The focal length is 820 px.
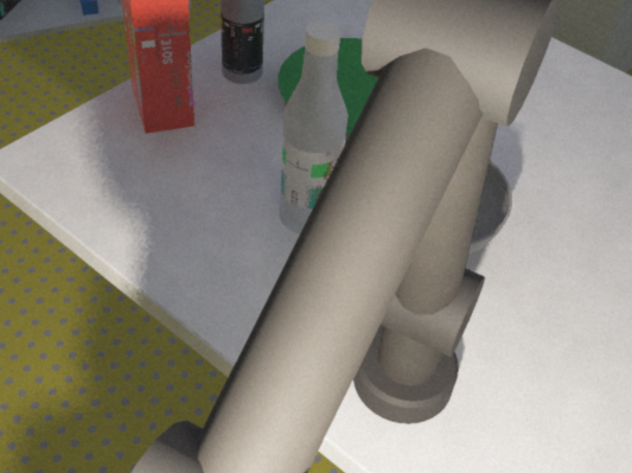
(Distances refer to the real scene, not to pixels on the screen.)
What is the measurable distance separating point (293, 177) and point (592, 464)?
375 millimetres

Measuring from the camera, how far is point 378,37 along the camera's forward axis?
1.242 ft

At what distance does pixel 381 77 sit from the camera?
0.386 meters

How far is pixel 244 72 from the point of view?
100.5 cm

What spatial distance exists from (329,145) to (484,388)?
0.264 meters

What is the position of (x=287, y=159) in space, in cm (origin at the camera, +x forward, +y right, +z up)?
(79.4, -2.7, 7.4)

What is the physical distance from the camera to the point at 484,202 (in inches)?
34.34

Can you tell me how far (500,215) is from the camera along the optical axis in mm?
839

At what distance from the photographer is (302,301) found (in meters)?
0.366

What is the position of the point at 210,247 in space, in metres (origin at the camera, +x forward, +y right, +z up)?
(0.837, -0.106, -0.011)

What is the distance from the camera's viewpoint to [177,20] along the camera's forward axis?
2.779 ft

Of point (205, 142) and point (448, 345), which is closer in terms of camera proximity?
point (448, 345)

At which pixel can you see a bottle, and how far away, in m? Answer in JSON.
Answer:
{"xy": [312, 127], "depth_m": 0.751}

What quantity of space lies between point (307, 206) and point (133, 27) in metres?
0.255

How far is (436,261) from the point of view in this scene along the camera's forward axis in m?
0.545

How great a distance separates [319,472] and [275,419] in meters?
1.089

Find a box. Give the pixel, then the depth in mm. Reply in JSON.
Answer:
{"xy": [158, 39], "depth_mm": 857}
